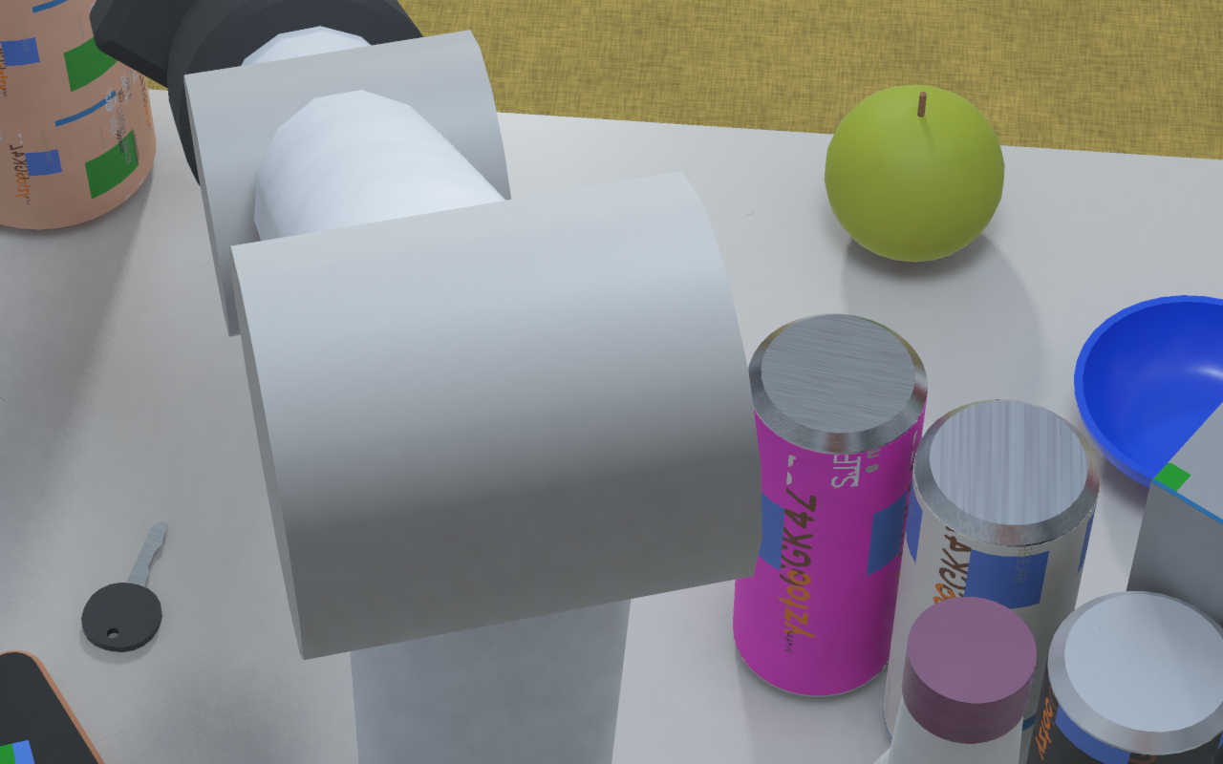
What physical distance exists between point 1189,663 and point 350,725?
28.2cm

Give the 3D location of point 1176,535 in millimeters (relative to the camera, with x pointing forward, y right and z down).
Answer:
(815, 153, 42)

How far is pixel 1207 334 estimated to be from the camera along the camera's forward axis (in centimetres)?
104.4

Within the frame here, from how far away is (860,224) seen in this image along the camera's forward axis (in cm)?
105.7

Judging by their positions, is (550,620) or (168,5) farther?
(168,5)

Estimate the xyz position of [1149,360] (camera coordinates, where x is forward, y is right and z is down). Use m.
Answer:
(1.044, 0.187, -0.007)

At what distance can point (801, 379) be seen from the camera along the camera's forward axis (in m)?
0.875

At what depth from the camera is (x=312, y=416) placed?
433 millimetres

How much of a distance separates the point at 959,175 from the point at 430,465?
631 mm

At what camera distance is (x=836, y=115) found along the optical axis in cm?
213.4

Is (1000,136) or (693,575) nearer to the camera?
(693,575)

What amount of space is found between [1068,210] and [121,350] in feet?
1.138

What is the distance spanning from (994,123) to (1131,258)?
1.056 metres

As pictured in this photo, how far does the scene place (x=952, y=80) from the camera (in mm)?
2157

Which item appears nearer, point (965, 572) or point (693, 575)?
point (693, 575)

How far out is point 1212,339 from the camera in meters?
1.044

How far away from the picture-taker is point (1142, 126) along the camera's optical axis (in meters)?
2.127

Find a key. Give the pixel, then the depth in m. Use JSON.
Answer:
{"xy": [127, 604], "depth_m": 0.984}
